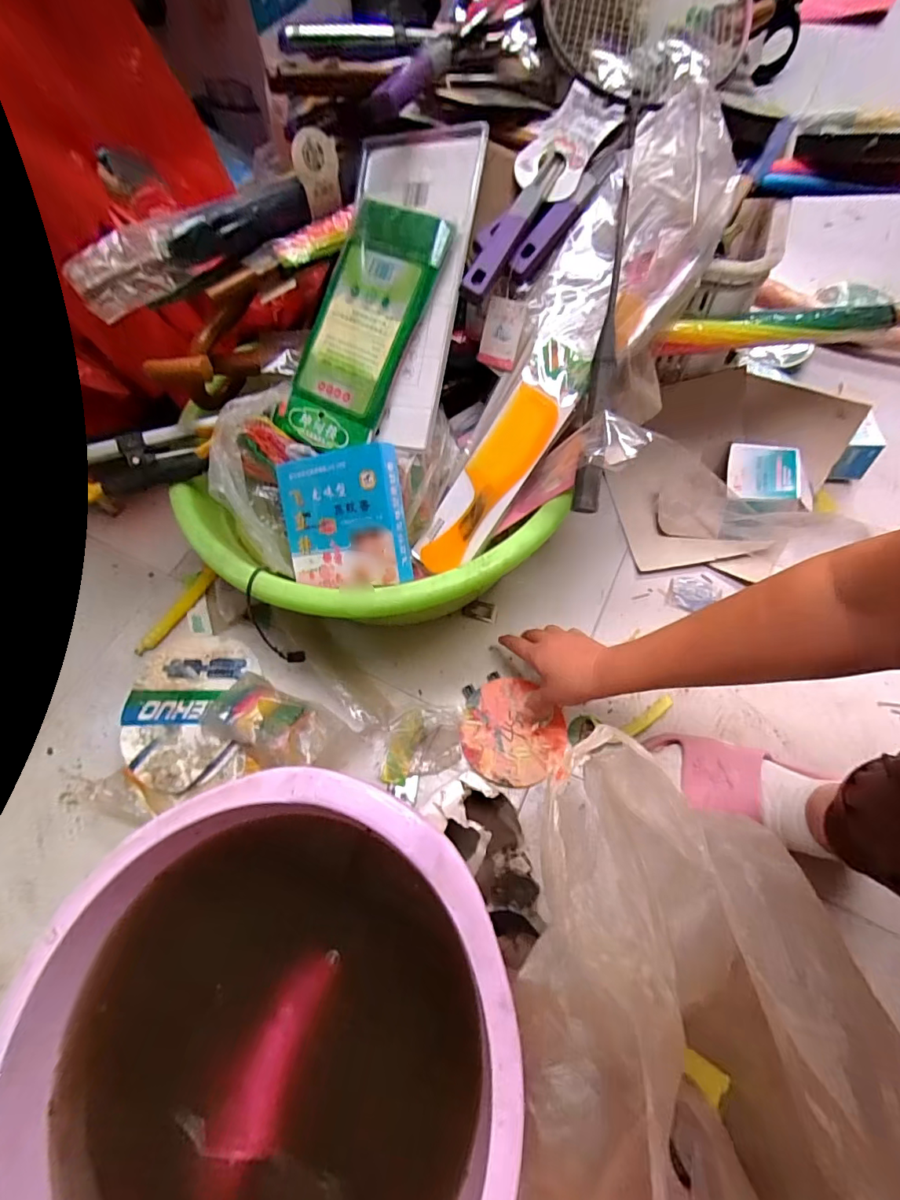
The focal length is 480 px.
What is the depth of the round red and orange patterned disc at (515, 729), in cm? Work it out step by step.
Edges: (514, 677), (515, 789)
Physical size ~ 13.5 cm
Size in pixels = sqrt((515 - 514)**2 + (789 - 677)**2) = 112 px
Depth = focal length * physical size / size in pixels = 480 * 13.5 / 112 = 57.9 cm
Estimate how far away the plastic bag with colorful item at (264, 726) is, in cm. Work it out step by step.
Edges: (219, 693), (317, 759)
Physical size ~ 14.3 cm
Size in pixels = sqrt((317 - 219)**2 + (759 - 693)**2) = 118 px
Depth = focal length * physical size / size in pixels = 480 * 14.3 / 118 = 58.2 cm
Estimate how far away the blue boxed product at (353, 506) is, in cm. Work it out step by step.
Edges: (334, 450), (355, 587)
Physical size ~ 14.0 cm
Size in pixels = sqrt((355 - 334)**2 + (587 - 450)**2) = 139 px
Depth = focal length * physical size / size in pixels = 480 * 14.0 / 139 = 48.3 cm
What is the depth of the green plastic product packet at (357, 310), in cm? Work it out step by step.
Edges: (413, 209), (317, 452)
Physical size ~ 26.1 cm
Size in pixels = sqrt((413 - 317)**2 + (452 - 209)**2) = 261 px
Depth = focal length * physical size / size in pixels = 480 * 26.1 / 261 = 48.0 cm
